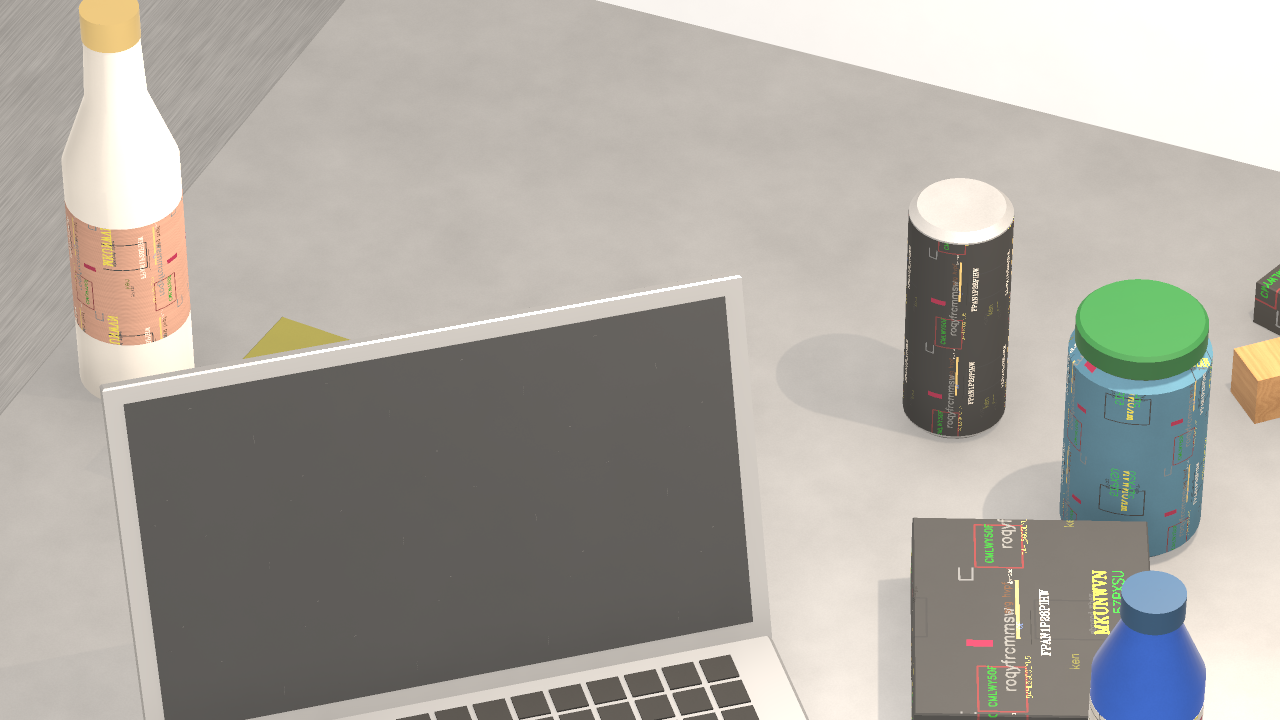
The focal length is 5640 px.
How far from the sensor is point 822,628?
2.786 meters

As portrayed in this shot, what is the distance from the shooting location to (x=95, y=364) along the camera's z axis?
2.916m

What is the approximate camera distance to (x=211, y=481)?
2658 mm

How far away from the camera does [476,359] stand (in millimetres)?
2672

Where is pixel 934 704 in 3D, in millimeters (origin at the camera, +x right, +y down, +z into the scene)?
(140, 164, 2683)

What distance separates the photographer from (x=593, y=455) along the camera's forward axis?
2705 millimetres

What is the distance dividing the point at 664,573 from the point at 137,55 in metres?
0.374

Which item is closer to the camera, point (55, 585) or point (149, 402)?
point (149, 402)

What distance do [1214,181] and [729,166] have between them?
264 mm

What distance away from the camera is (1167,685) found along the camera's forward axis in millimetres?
2577

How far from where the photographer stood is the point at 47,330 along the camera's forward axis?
422.8 cm

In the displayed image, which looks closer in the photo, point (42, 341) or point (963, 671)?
point (963, 671)

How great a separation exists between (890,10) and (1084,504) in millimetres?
673

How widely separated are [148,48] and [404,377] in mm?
1884

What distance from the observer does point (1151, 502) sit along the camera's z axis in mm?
2796

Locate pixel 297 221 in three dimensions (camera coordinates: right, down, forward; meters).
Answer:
(-0.185, -0.075, 3.047)

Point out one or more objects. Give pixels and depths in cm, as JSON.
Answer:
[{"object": "can", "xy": [957, 307], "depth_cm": 284.1}, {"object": "bottle", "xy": [124, 212], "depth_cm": 284.6}]
